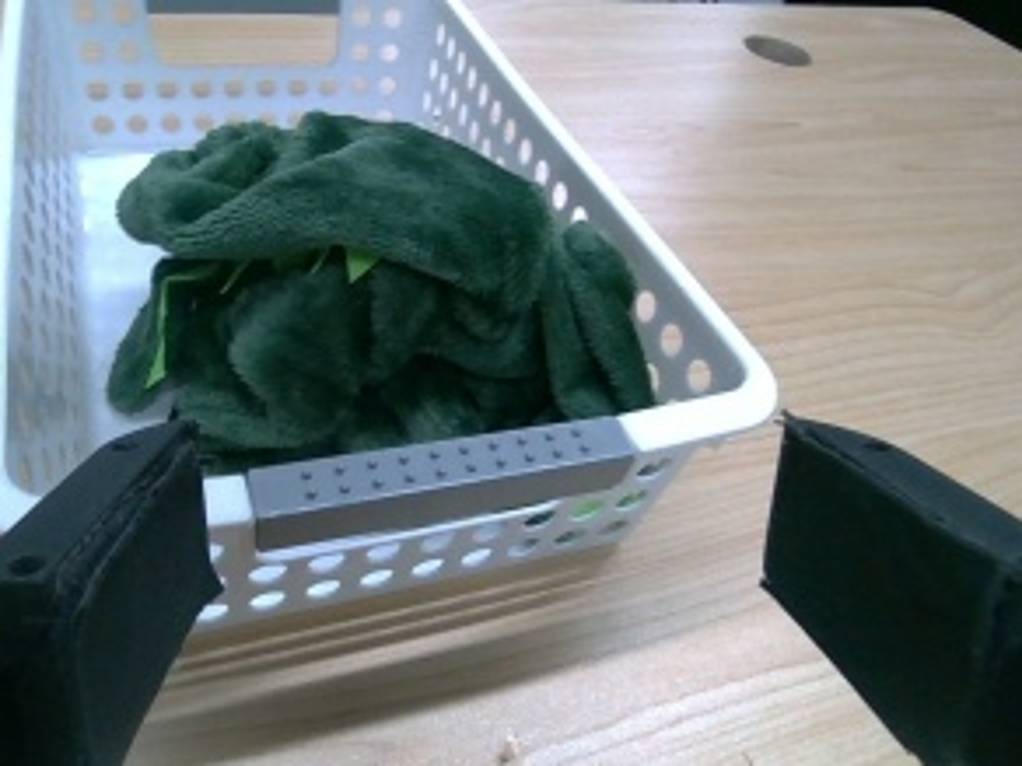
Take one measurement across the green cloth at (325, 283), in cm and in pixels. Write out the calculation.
Actual span ≈ 14.2 cm
Edges: (140, 310), (607, 242)
Span in pixels = √((607 − 140)² + (310 − 242)²) = 472 px
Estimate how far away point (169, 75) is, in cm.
31.7
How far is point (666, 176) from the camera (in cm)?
39.2
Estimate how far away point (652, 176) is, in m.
0.390
